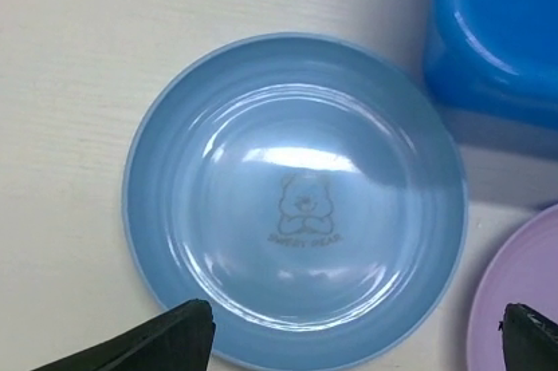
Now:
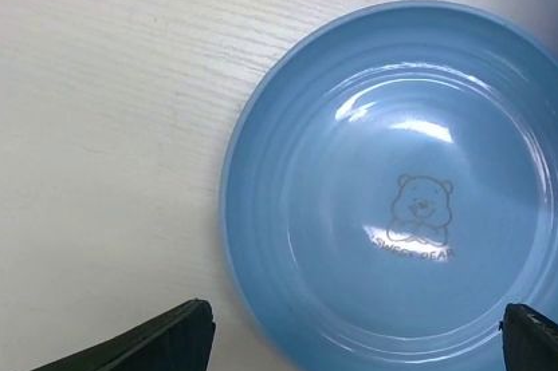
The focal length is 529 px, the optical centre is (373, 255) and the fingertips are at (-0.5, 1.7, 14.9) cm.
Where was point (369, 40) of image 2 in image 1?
[232, 73]
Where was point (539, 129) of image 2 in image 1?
[394, 123]
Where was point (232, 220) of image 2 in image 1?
[140, 231]
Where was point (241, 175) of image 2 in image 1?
[140, 195]
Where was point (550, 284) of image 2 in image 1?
[430, 250]
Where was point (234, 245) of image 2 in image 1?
[142, 253]
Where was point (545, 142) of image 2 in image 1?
[400, 133]
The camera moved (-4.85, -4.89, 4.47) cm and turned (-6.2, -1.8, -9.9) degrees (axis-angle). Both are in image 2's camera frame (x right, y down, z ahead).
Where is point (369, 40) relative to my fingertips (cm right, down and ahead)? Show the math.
In image 1: (232, 73)
Lens distortion: small
With the camera's turn undone = (232, 73) rotated by (6.2, 1.8, 9.9) degrees = (283, -13)
Disparity in x = 283 − 369 = -86 px
Pixels from centre = 283 − 373 = -90 px
Depth = (focal length × move right − pixels from centre × move ahead) ÷ disparity = (529 × (-4.85) − (-90) × 4.47) ÷ (-86) = (-2565.65 − (-402.3)) ÷ (-86) = -2163.35 ÷ (-86) = 25.2 cm
Right of the camera = (x − centre x) × depth ÷ focal length = (369 − 373) × 25.2 ÷ 529 = -0.2 cm
Down from the camera = (y − centre y) × depth ÷ focal length = (40 − 255) × 25.2 ÷ 529 = -10.2 cm
From the fingertips = (right, down, depth) − fingertips = (-0.2, -10.2, 25.2) − (-0.5, 1.7, 14.9) = (0.3, -11.9, 10.3) cm
Would the fingertips close on that exact spot? no
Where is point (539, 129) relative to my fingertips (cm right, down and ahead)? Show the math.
In image 1: (394, 123)
Lens distortion: small
With the camera's turn undone = (394, 123) rotated by (6.2, 1.8, 9.9) degrees = (440, 67)
Disparity in x = 440 − 539 = -99 px
Pixels from centre = 440 − 373 = 67 px
Depth = (focal length × move right − pixels from centre × move ahead) ÷ disparity = (529 × (-4.85) − 67 × 4.47) ÷ (-99) = (-2565.65 − 299.49) ÷ (-99) = -2865.14 ÷ (-99) = 28.9 cm
Right of the camera = (x − centre x) × depth ÷ focal length = (539 − 373) × 28.9 ÷ 529 = 9.1 cm
Down from the camera = (y − centre y) × depth ÷ focal length = (129 − 255) × 28.9 ÷ 529 = -6.9 cm
From the fingertips = (right, down, depth) − fingertips = (9.1, -6.9, 28.9) − (-0.5, 1.7, 14.9) = (9.6, -8.6, 14.0) cm
Would the fingertips close on that exact spot? no
